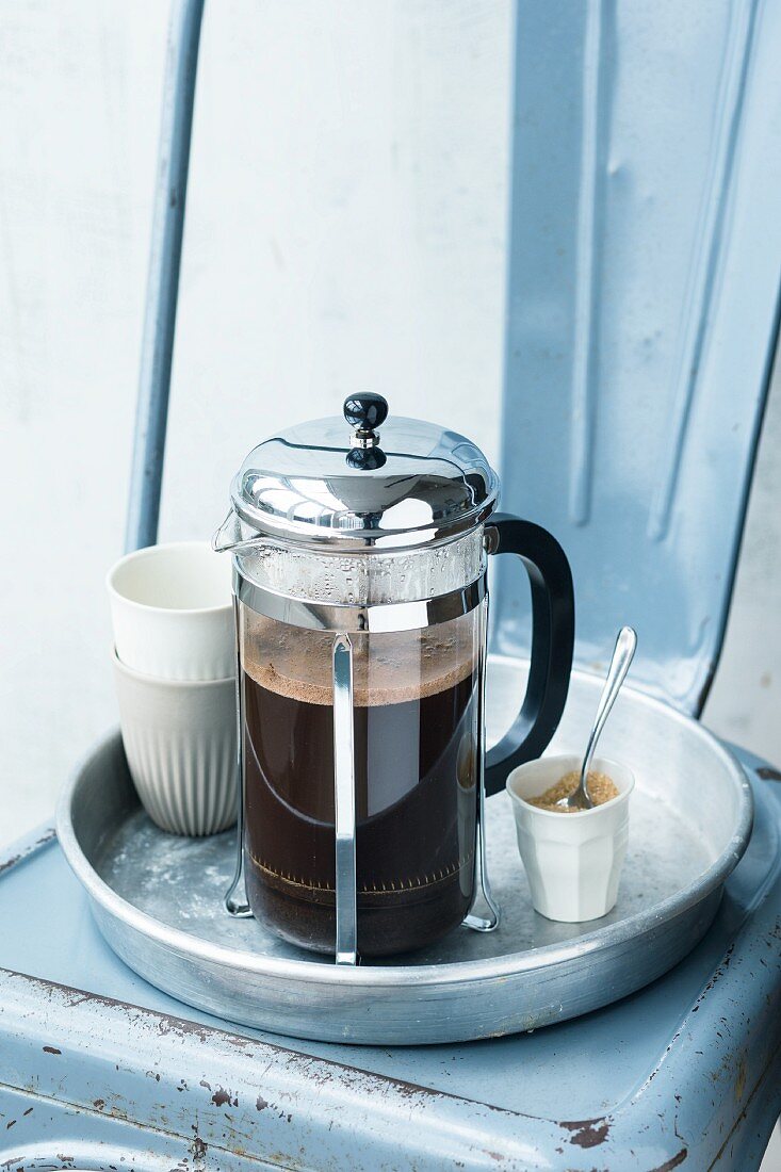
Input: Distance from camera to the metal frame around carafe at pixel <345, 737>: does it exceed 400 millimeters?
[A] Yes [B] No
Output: [A] Yes
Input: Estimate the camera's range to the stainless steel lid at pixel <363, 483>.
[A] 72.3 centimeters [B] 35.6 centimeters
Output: [A] 72.3 centimeters
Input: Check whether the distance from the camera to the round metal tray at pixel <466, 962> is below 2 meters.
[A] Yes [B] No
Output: [A] Yes
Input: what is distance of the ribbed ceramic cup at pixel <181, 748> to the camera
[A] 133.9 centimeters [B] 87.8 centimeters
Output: [B] 87.8 centimeters
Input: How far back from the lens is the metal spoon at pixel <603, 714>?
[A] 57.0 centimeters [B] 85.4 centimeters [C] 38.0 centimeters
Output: [B] 85.4 centimeters
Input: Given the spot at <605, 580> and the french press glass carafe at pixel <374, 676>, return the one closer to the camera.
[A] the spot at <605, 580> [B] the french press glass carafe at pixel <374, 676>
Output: [B] the french press glass carafe at pixel <374, 676>
